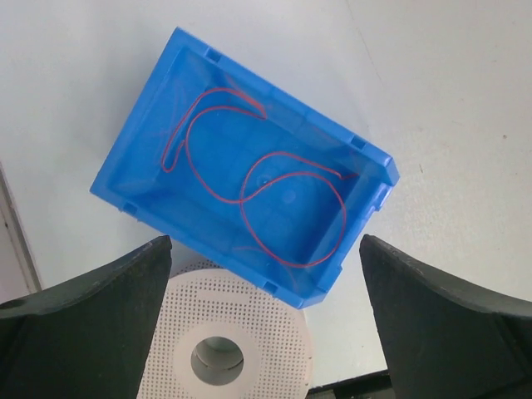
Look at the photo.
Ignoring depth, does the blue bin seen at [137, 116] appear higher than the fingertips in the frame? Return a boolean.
true
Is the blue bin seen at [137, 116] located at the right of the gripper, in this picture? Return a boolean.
false
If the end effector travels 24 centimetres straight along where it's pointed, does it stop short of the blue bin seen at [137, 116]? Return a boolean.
false
